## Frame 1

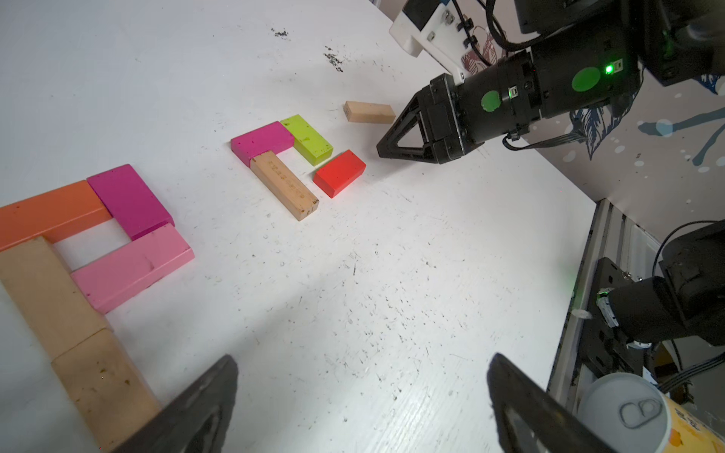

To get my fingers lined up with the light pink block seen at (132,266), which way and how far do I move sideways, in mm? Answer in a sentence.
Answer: Laterally, the light pink block seen at (132,266) lies away from the gripper tips by 155 mm to the left.
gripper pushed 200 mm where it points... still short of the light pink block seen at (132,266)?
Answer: no
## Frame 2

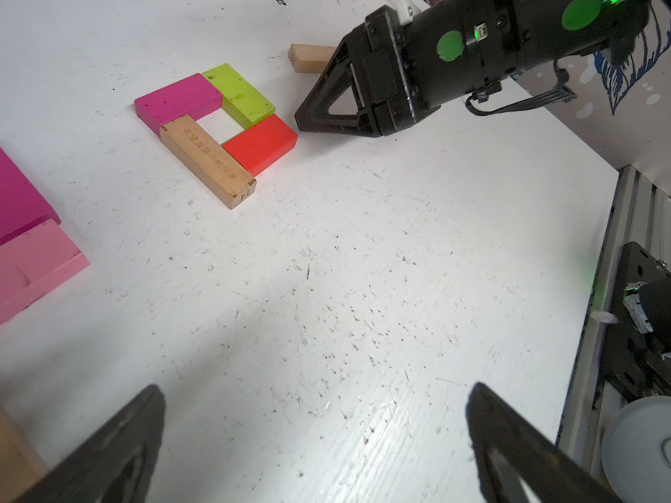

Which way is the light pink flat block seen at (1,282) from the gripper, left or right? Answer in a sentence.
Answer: Relative to the end effector, the light pink flat block seen at (1,282) falls on the left.
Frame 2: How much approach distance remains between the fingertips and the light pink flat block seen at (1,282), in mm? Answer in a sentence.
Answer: The gripper's remaining advance to be level with the light pink flat block seen at (1,282) is 60 mm.
